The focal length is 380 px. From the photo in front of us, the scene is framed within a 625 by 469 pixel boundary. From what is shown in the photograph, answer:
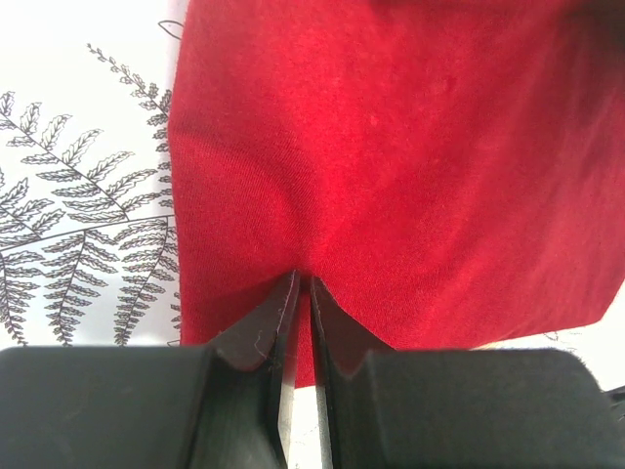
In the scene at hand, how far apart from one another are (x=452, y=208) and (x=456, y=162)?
0.062 ft

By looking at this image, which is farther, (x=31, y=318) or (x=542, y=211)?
(x=542, y=211)

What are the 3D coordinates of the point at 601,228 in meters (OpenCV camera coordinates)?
(0.160, -0.005, 0.205)

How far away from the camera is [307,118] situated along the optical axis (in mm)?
118

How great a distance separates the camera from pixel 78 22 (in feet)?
0.303

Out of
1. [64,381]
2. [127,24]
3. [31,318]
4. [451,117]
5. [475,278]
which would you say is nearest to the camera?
[64,381]

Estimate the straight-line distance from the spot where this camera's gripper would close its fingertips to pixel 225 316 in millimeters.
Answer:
31

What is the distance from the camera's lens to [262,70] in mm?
108

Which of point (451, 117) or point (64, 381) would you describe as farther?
point (451, 117)

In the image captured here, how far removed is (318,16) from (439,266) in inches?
4.31

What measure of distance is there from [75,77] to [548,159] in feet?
0.591

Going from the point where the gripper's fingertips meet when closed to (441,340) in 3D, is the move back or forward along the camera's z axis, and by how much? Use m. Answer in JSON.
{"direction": "forward", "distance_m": 0.041}

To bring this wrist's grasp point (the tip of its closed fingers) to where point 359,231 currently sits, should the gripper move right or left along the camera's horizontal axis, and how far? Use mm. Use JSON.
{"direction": "right", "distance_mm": 22}

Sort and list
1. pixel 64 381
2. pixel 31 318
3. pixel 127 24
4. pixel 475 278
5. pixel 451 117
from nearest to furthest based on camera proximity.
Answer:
pixel 64 381
pixel 127 24
pixel 31 318
pixel 451 117
pixel 475 278

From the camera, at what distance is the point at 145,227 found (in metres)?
0.122

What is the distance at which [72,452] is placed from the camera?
29mm

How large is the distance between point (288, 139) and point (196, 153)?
28mm

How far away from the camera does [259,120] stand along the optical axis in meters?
0.113

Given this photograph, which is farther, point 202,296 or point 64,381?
point 202,296

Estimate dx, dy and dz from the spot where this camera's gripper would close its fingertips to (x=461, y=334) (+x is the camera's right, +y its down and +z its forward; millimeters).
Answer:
(82, 32, 47)

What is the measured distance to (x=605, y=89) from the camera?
0.161 m

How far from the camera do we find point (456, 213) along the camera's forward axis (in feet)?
0.521

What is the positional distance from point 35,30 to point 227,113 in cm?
4.8

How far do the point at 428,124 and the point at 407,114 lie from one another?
10 mm

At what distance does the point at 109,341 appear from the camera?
0.448ft

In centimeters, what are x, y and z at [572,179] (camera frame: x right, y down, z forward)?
(12.6, -2.8, 17.8)

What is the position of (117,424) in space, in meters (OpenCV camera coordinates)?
(-0.015, 0.015, 0.030)
